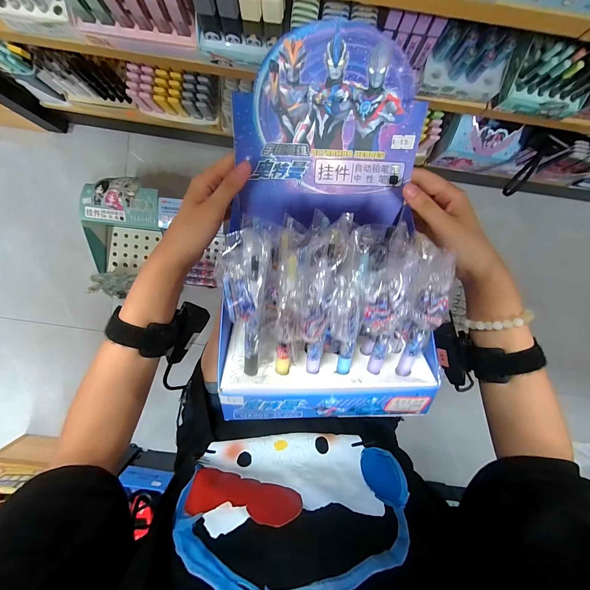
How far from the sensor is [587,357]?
101.8cm

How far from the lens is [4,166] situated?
77.0 centimetres

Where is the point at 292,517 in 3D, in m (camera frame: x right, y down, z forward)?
(-0.001, 0.165, 0.219)

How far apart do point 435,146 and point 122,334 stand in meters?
0.72

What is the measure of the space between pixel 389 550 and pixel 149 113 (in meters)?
0.82

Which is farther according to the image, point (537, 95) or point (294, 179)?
point (537, 95)

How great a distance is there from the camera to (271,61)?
0.822 ft

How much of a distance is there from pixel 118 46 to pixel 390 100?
0.47 m

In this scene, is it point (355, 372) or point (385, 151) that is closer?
point (355, 372)

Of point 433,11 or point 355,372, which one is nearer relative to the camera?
point 355,372

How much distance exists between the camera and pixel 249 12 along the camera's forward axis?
0.38 m

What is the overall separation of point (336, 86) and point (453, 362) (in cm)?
32.2

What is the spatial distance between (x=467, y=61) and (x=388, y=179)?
28.9 centimetres

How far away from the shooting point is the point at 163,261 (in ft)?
0.90

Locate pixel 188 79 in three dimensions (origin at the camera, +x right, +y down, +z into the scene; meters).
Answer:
(-0.210, -0.426, 0.569)

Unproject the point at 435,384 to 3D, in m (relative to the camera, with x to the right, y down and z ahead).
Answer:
(0.118, 0.074, 0.244)

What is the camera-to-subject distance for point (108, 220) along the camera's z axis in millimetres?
656

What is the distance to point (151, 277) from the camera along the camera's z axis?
10.85 inches

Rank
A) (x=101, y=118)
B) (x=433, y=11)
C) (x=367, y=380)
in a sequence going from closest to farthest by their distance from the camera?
1. (x=367, y=380)
2. (x=433, y=11)
3. (x=101, y=118)

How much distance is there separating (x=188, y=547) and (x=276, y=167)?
12.53 inches

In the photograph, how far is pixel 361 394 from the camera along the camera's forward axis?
23.9 cm

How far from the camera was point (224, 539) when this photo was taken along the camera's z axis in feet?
0.66

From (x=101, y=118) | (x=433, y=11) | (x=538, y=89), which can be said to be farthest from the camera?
(x=101, y=118)
